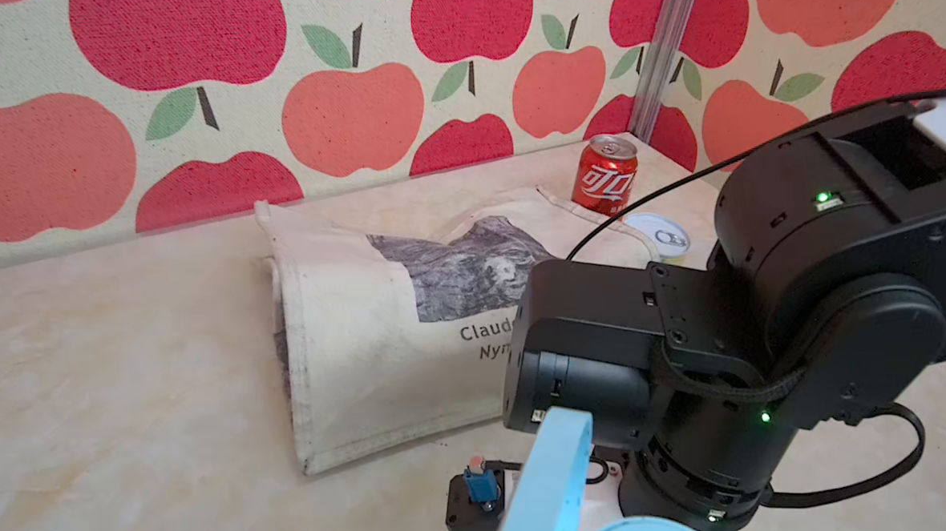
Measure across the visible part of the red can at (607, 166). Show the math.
True span ≈ 8.3 cm
Edges: (596, 212), (615, 136)
Span in the image = √((615 - 596)² + (212 - 136)²) = 78 px
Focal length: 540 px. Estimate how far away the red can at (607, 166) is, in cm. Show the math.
Distance from the camera = focal length × true span / span in the image = 540 × 8.3 / 78 = 57.5 cm
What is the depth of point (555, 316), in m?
0.190
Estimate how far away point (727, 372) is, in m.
0.188
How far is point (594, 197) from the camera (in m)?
0.611
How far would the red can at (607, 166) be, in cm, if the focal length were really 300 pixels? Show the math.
Distance from the camera = focal length × true span / span in the image = 300 × 8.3 / 78 = 31.9 cm
